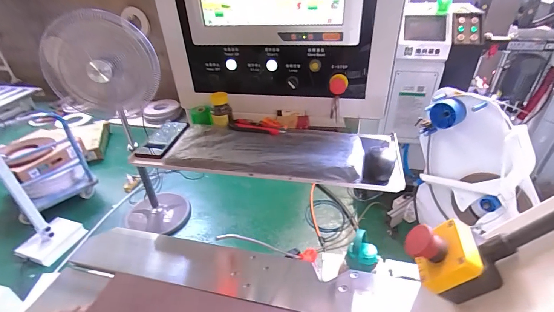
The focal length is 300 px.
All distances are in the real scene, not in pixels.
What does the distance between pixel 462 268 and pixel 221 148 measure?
555mm

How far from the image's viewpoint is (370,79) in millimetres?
756

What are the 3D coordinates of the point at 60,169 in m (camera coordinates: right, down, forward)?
(-1.689, 0.101, 2.308)

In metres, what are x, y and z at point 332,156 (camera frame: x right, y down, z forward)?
(0.125, 0.002, 0.662)

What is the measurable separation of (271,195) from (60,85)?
147.7cm

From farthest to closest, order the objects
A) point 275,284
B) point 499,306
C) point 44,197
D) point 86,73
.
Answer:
point 44,197 → point 86,73 → point 275,284 → point 499,306

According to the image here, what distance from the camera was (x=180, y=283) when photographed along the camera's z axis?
0.624 metres

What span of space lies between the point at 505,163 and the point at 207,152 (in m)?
1.347

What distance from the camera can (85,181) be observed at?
2412 millimetres

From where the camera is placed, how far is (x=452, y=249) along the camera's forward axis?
0.332 metres

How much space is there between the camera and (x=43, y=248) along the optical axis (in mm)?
1967

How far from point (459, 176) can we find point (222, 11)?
1.431 meters

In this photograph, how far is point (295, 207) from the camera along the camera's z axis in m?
2.165

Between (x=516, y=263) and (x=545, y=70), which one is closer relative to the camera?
(x=516, y=263)

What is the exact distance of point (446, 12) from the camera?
161.7cm

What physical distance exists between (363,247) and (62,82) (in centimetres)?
169.8

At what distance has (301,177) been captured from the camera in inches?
25.17

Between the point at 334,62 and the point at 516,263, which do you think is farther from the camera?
the point at 334,62

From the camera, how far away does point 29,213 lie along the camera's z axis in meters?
2.034

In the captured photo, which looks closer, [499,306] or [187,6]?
[499,306]

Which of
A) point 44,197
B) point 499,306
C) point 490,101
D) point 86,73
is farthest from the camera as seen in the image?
point 44,197

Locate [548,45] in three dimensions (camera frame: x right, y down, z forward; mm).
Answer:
(1488, -604, 1622)

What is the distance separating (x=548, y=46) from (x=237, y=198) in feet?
7.043
